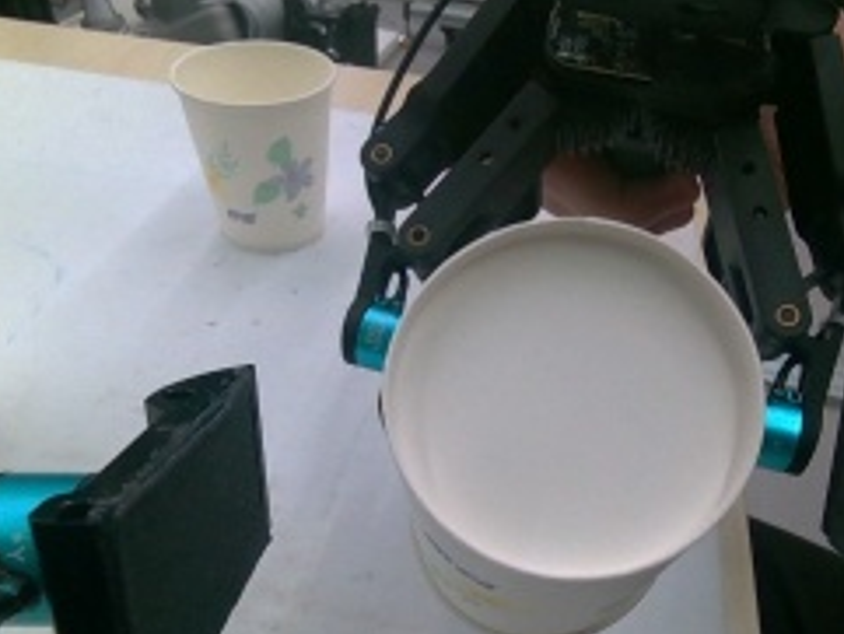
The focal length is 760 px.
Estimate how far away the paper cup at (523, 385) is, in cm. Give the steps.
True size ≈ 6.2 cm
Edges: (424, 286), (684, 546)
Apparent size = sqrt((684 - 424)^2 + (546 - 286)^2) = 368 px
Depth = focal length * true size / apparent size = 760 * 6.2 / 368 = 12.8 cm
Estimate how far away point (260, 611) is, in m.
0.245
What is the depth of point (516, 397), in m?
0.132
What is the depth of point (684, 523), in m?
0.127
